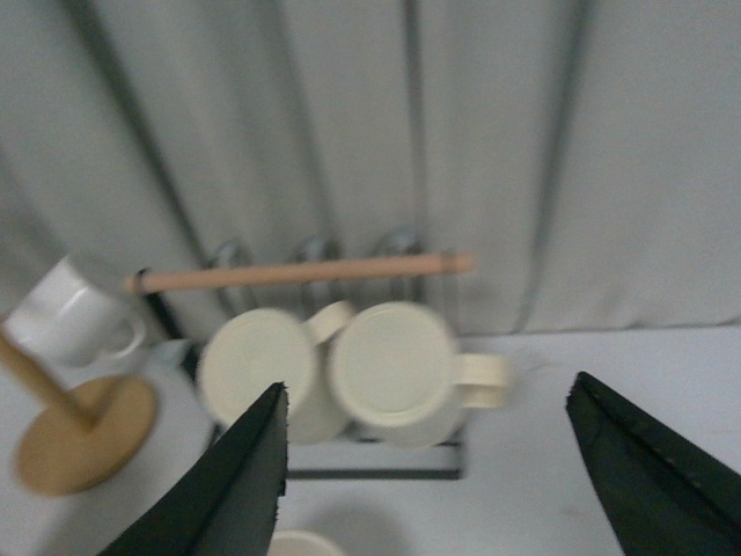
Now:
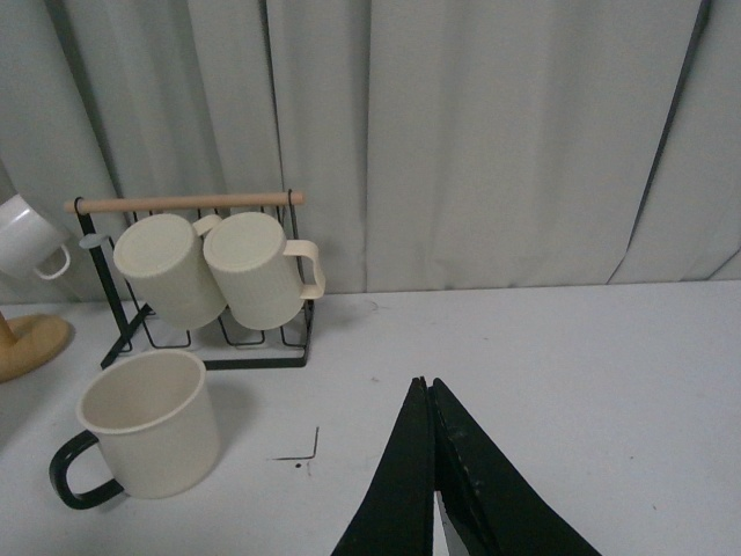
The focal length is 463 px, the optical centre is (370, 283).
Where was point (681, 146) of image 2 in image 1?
out of view
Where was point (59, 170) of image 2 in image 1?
[111, 220]
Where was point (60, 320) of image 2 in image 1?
[142, 383]
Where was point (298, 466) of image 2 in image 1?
out of view
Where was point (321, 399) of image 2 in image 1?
[499, 547]
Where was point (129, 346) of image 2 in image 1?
hidden
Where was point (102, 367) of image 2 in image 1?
hidden
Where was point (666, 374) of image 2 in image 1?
out of view
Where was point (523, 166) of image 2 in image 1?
out of view
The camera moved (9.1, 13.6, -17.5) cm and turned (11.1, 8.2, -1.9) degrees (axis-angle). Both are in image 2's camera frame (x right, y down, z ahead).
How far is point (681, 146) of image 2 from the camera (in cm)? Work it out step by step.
In image 1: out of view, so can't triangulate
Estimated depth: about 52.2 cm
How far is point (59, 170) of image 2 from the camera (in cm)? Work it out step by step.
In image 1: (111, 220)
Lens distortion: small
Corrected for the turn = (111, 220) rotated by (-11.1, -8.2, 1.9) degrees = (20, 298)
Disparity in y = 298 - 170 = 128 px
Pixels from centre = 298 - 283 = 15 px
Depth = (focal length * move down - pixels from centre * move ahead) / disparity = (463 * 13.6 - 15 * (-17.5)) / 128 = (6296.8 - (-262.5)) / 128 = 6559.3 / 128 = 51.2 cm
